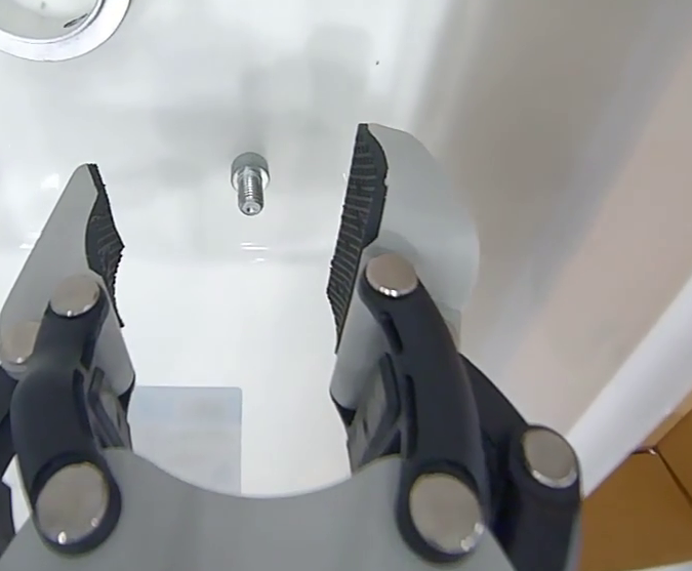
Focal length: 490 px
front-most of the small bolt at (244, 185), point (102, 317): point (102, 317)
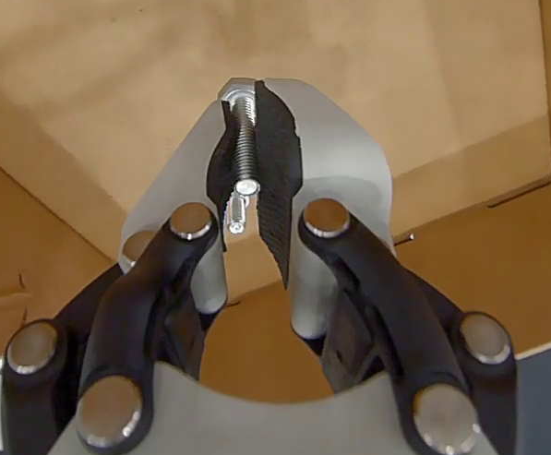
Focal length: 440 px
front-most of point (83, 452), point (474, 161): point (83, 452)
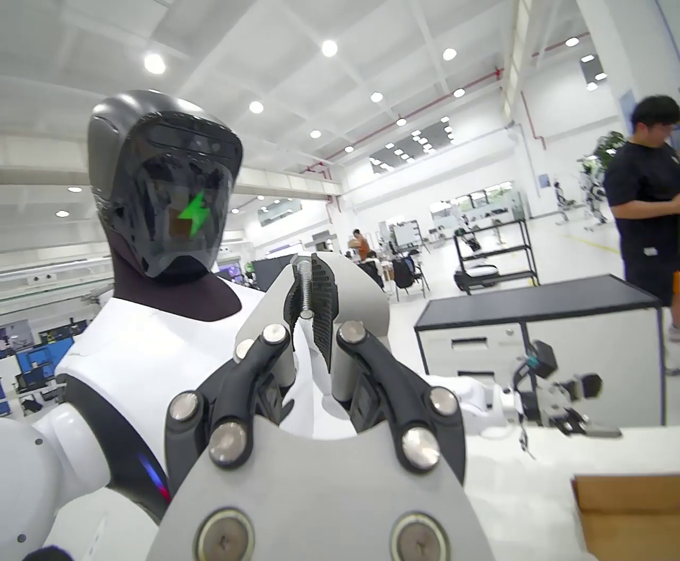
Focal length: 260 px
front-most of point (99, 7), the red pipe at (467, 85): point (99, 7)
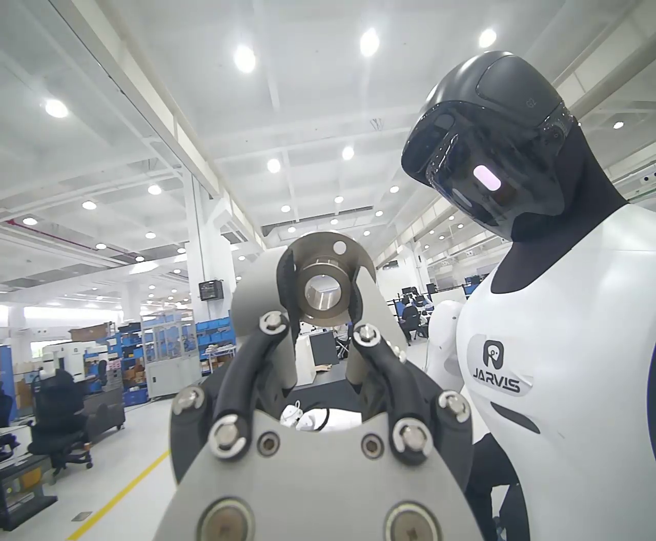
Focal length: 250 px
front-most of point (55, 253), point (532, 437): point (532, 437)
